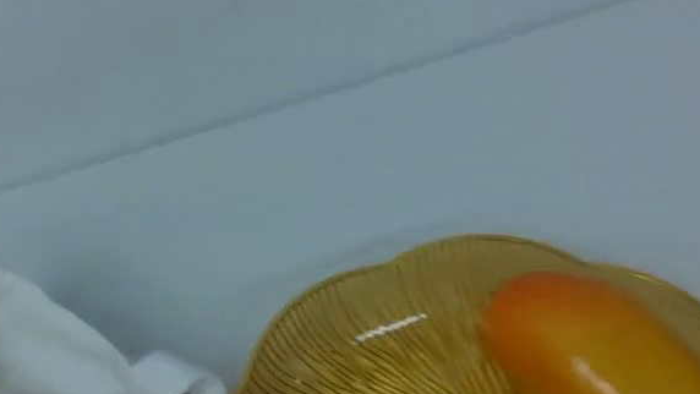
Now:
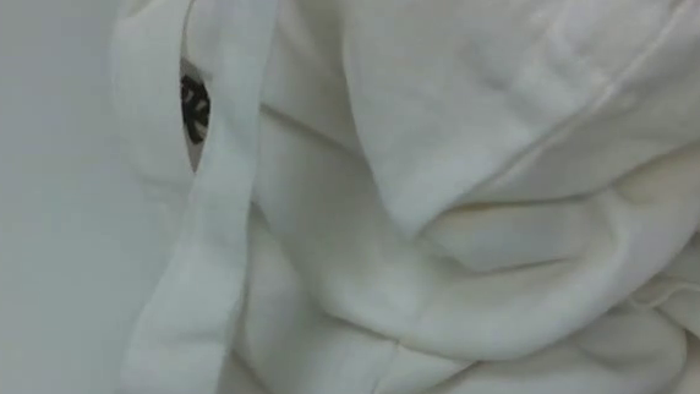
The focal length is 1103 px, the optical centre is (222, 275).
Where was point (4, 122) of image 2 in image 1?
out of view
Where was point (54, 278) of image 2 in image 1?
out of view
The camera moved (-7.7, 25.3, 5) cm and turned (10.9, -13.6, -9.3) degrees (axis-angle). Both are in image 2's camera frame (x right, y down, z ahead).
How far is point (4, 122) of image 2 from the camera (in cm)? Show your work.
Match in image 1: out of view, so can't triangulate
Estimated depth ≈ 40.8 cm
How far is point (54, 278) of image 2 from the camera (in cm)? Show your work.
Match in image 1: out of view, so can't triangulate
Estimated depth ≈ 34.3 cm
